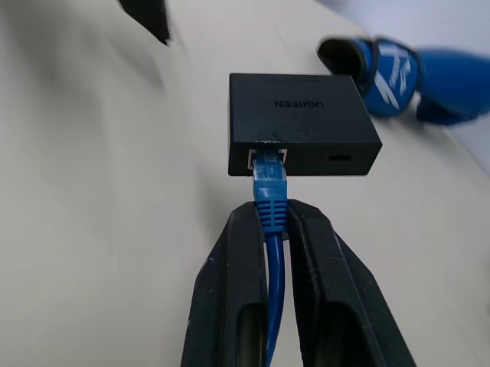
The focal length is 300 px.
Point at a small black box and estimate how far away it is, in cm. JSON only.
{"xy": [311, 116], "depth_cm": 11.1}
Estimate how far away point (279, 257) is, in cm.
9.0
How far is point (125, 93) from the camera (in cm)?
19.8
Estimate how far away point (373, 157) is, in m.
0.110
